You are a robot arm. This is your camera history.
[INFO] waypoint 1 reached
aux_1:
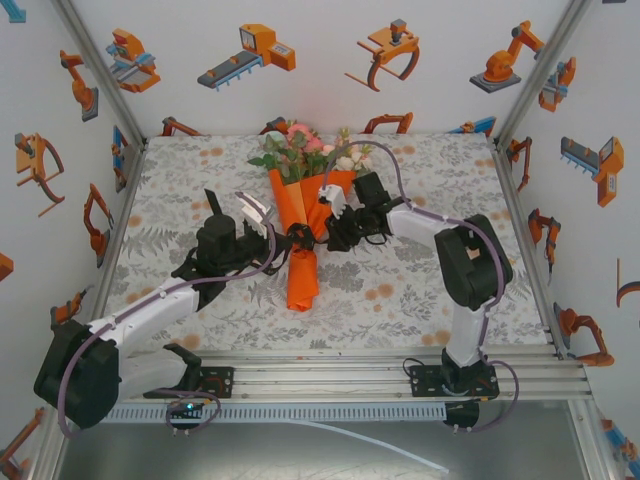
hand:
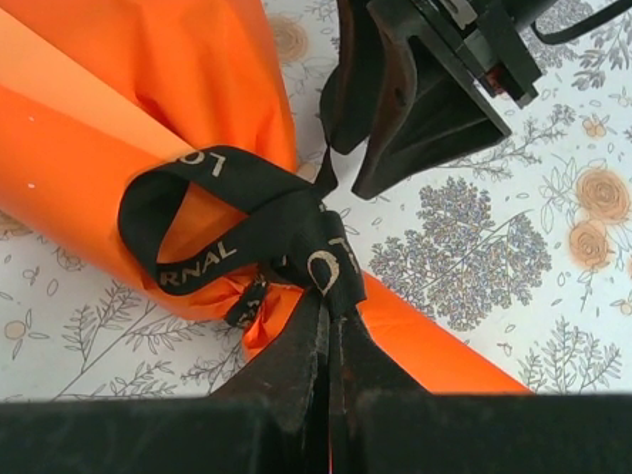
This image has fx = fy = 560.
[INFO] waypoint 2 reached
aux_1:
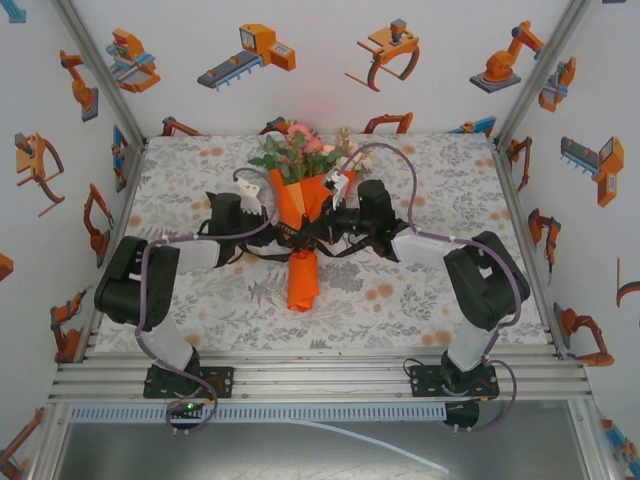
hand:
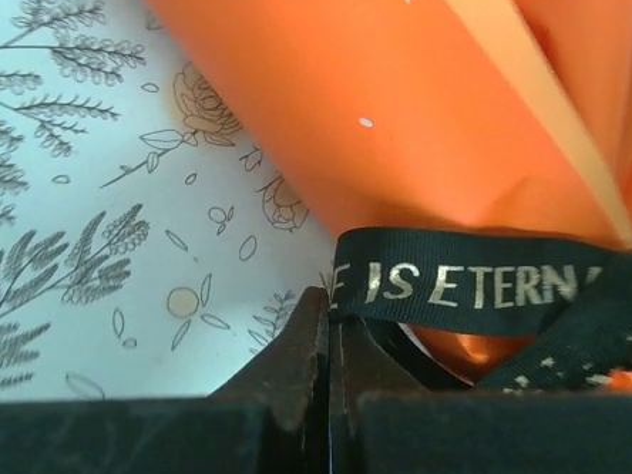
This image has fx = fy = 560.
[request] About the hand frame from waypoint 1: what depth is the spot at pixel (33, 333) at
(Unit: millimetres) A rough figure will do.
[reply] 270mm.
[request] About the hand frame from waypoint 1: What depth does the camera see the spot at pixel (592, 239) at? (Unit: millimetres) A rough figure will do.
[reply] 347mm.
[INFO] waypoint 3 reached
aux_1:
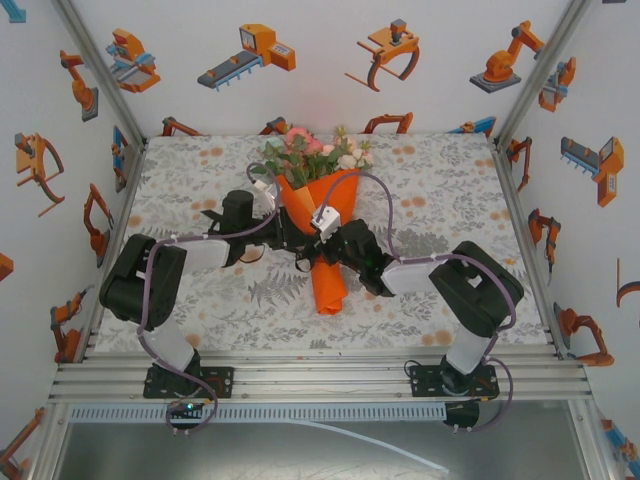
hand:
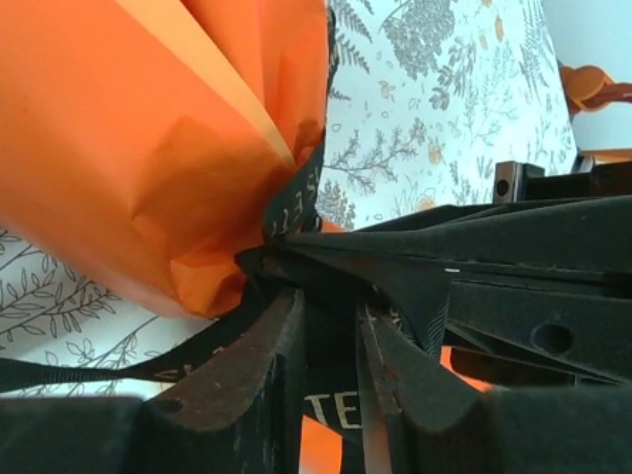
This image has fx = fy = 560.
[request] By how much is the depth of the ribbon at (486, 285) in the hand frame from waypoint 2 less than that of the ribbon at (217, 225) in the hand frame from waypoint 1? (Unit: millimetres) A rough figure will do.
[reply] 116mm.
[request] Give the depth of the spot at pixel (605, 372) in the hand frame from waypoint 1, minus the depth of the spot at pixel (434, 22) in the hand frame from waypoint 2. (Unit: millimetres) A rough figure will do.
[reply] 189mm.
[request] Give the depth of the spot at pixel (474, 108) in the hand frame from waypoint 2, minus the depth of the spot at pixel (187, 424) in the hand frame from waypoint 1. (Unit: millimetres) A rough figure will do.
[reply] 98mm.
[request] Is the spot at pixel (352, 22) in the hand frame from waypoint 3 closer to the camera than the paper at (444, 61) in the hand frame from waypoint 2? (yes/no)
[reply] No.
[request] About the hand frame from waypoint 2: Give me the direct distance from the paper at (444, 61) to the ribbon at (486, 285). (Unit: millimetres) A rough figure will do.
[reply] 53mm.
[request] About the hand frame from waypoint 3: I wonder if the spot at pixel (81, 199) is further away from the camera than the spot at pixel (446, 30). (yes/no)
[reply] No.
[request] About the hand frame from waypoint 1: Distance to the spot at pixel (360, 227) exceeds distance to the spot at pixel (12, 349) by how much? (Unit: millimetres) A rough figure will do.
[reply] 57mm.
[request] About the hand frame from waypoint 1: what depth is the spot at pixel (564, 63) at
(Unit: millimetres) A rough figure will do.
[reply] 401mm.
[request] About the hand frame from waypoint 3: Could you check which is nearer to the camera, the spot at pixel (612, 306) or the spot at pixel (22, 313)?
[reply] The spot at pixel (612, 306).
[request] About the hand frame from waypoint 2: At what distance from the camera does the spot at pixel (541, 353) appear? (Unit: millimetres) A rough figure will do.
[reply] 137mm.
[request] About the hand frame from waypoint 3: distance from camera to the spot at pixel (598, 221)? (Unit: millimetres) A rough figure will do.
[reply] 134mm.
